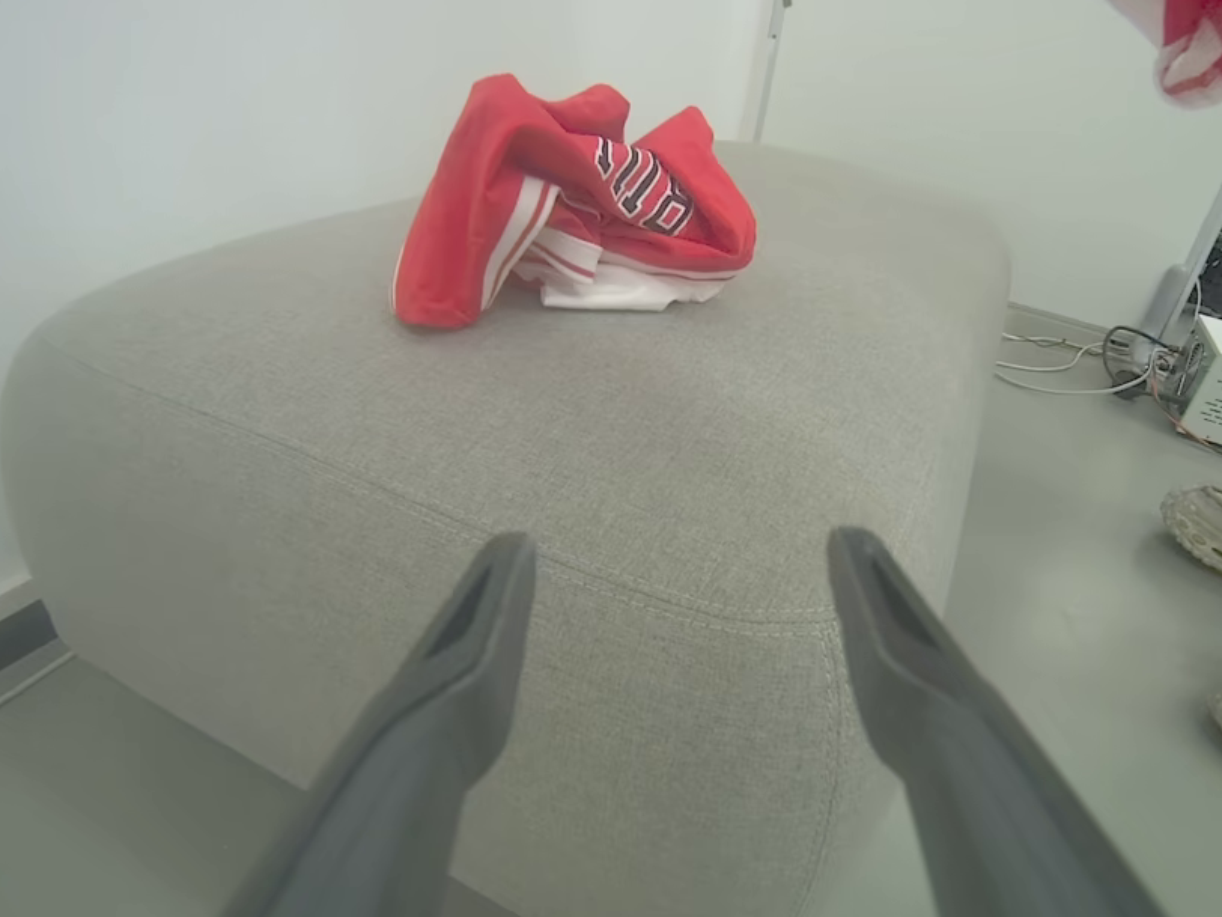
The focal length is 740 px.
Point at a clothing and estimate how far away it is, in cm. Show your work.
Location: (596, 219)
Edges: (421, 206), (729, 179)
Apparent size = √((729 - 421)² + (206 - 179)²) = 309 px
Physical size ≈ 17.9 cm
Depth = focal length · physical size / apparent size = 740 · 17.9 / 309 = 42.9 cm
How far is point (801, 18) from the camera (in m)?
1.431
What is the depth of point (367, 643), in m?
0.341
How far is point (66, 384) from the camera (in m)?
0.393
